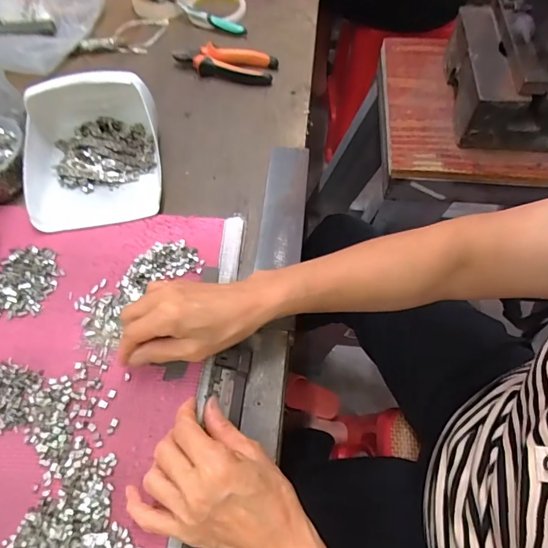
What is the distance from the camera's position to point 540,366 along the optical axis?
0.32 metres

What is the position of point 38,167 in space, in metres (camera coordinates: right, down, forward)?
(-0.277, -0.125, 0.492)

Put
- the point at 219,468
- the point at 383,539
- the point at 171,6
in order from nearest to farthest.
the point at 219,468, the point at 383,539, the point at 171,6

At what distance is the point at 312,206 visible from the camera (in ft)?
3.61

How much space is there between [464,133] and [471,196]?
8.9 centimetres

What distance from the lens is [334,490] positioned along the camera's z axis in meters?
0.56

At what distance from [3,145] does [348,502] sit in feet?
2.05

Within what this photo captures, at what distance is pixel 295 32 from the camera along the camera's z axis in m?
0.68

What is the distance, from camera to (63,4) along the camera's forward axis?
0.68 metres

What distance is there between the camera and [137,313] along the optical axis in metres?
0.36

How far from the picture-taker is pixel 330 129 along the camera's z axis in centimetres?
148.1

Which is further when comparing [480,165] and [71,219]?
[480,165]

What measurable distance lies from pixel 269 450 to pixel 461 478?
0.19m

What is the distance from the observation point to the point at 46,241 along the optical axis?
463 millimetres

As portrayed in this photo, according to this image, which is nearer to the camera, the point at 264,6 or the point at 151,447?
the point at 151,447

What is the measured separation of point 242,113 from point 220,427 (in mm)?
418

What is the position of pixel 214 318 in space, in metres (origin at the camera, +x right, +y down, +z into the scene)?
(-0.049, 0.036, 0.342)

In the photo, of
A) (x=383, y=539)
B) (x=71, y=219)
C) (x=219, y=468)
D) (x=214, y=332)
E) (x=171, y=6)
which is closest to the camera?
(x=219, y=468)

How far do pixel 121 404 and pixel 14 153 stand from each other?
32.1cm

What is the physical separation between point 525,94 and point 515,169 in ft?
0.31

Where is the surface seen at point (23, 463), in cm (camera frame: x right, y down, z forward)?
(-21.5, 16.2, 35.8)

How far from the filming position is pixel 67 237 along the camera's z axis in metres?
0.47

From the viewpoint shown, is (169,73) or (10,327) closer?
(10,327)
